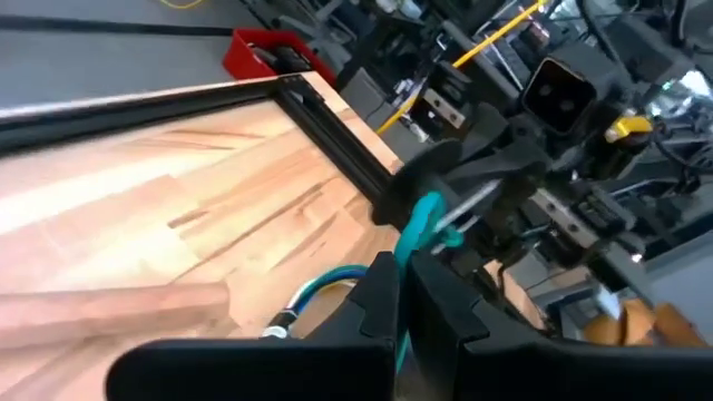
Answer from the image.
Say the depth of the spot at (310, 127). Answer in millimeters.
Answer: 524 millimeters
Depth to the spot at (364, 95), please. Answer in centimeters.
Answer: 269.3 centimeters
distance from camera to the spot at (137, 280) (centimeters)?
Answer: 26.1 centimeters
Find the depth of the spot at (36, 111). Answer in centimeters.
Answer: 27.0 centimeters
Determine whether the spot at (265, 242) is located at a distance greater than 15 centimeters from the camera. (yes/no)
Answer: yes
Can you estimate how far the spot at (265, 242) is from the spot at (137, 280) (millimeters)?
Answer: 121 millimeters
